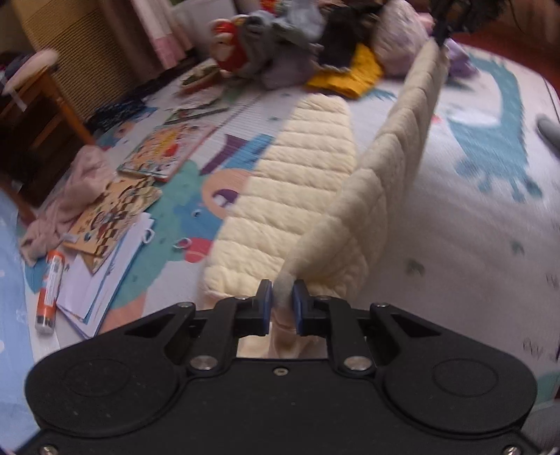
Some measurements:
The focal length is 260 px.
Which is closer: the point at (464, 154), the point at (390, 48)?
the point at (464, 154)

Which has the larger distance to the camera, the point at (389, 96) or the point at (463, 129)?
the point at (389, 96)

What is the distance between the camera and the cream quilted garment seen at (291, 196)?
14.6 inches

does the point at (212, 254) exceed 20 inches in distance from the camera
no

Camera distance of the point at (224, 227)?
14.2 inches

What's the depth to the point at (179, 273)?
14.2 inches

